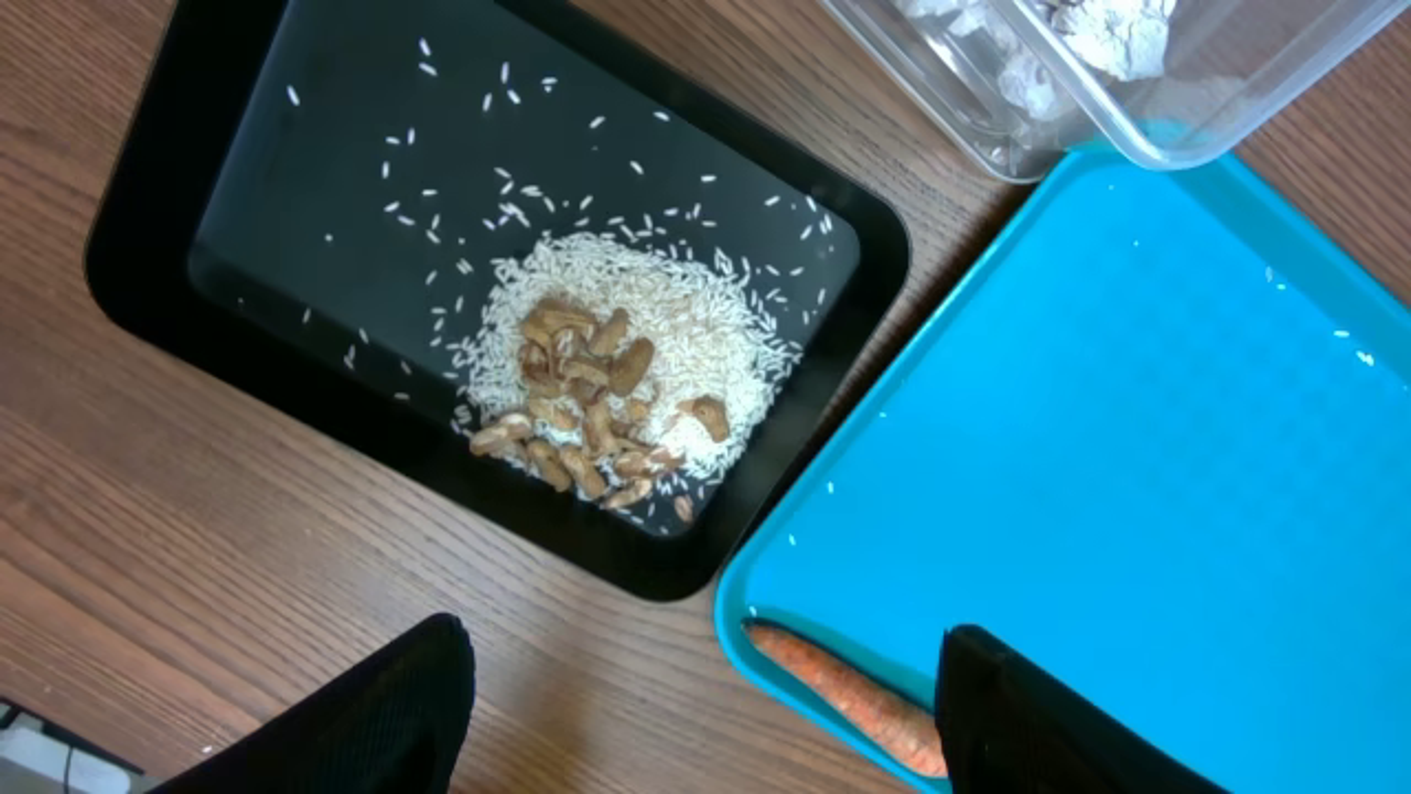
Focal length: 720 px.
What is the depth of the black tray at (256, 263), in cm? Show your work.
True size ≈ 29.0 cm
Opposite edges: (155, 67), (819, 414)
Apparent size = sqrt((819 - 155)^2 + (414 - 67)^2) = 749 px
Distance from the camera = focal length * true size / apparent size = 720 * 29.0 / 749 = 27.9 cm
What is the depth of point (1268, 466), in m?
0.327
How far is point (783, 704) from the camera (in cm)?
36.2
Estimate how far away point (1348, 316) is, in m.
0.306
